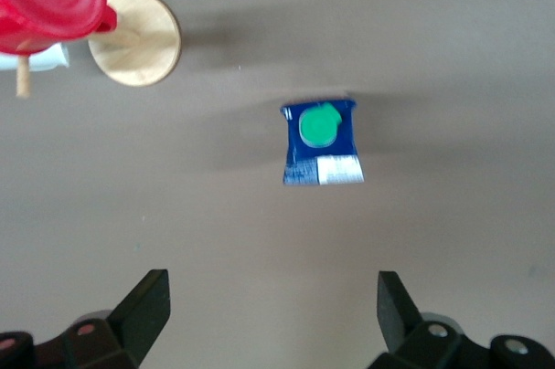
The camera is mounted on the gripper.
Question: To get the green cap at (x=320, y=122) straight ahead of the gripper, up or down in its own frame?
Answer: up

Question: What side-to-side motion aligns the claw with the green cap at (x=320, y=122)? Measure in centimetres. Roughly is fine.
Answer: 3 cm to the right

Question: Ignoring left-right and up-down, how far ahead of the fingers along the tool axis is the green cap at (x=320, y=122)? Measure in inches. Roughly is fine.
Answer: approx. 6 in

